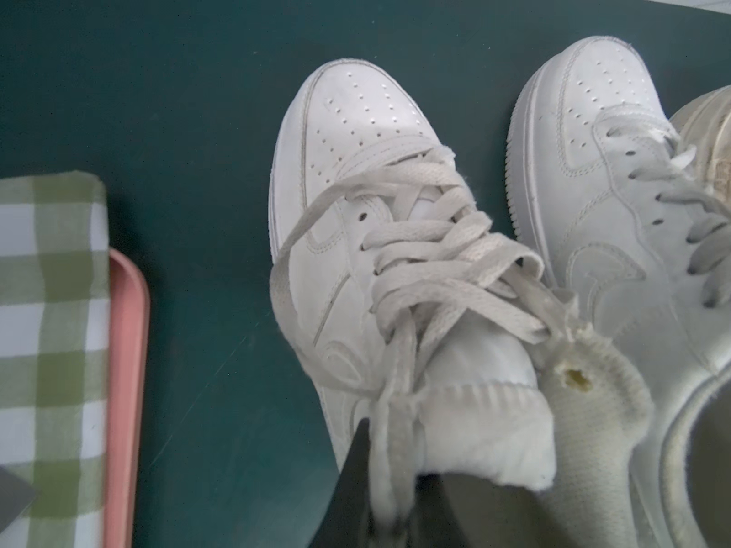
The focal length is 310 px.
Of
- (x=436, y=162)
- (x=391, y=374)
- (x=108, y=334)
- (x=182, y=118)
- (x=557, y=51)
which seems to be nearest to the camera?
(x=391, y=374)

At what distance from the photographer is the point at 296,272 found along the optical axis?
0.148m

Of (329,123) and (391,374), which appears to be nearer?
(391,374)

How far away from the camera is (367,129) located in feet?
0.524

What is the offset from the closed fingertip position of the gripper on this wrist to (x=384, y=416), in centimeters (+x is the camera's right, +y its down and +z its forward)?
(-0.3, -1.4, -1.5)

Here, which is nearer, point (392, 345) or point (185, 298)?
point (392, 345)

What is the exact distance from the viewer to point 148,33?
0.656 feet

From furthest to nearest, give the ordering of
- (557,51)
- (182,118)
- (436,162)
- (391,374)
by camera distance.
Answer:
(557,51)
(182,118)
(436,162)
(391,374)

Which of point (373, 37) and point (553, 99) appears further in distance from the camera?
point (373, 37)

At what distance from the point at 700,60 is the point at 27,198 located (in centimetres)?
47.0

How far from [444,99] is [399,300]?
0.168m

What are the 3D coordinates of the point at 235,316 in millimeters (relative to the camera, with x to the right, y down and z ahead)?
(-74, 23, 185)

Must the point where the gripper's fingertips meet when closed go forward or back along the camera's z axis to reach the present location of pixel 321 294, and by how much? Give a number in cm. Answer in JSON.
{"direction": "forward", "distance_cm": 4.0}

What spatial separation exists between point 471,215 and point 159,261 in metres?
0.173

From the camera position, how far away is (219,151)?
195mm

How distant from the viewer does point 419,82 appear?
0.208m

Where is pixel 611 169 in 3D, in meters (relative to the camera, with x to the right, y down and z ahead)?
(0.114, -0.045, 0.132)

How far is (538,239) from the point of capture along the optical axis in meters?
0.157

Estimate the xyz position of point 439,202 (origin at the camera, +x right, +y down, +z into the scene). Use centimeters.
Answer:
(3.2, -2.9, 13.1)

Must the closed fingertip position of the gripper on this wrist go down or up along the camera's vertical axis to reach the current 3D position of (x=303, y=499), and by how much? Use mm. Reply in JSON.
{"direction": "down", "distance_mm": 69}

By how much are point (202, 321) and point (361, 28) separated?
0.207m

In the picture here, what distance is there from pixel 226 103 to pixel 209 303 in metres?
0.117

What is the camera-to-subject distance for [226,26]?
20.4 cm

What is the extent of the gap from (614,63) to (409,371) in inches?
7.98

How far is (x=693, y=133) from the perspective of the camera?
0.174 m

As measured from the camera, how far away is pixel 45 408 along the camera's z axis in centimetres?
16.2

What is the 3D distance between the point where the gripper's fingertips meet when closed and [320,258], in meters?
0.075
